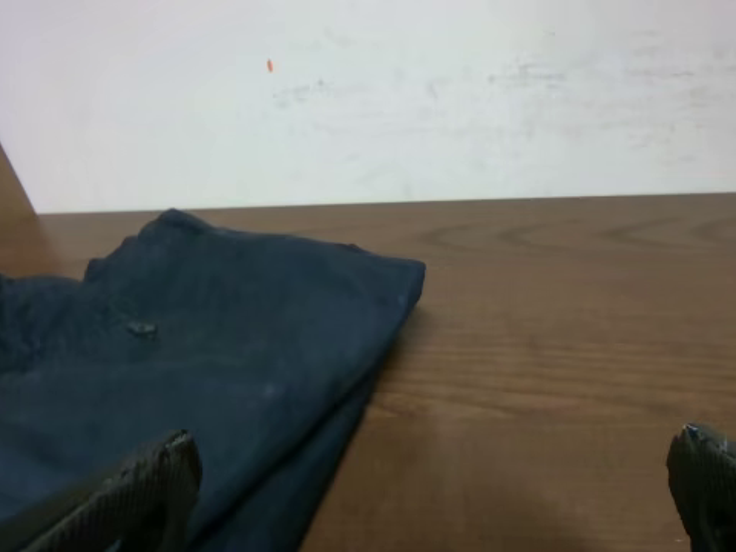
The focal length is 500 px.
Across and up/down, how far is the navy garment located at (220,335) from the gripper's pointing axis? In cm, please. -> Shift 13.5 cm left and 9.8 cm down.
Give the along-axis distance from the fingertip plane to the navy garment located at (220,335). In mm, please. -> Around 193 mm to go.
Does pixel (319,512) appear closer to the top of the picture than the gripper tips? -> No.
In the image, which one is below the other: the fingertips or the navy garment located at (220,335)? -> In the image, the fingertips are below the navy garment located at (220,335).
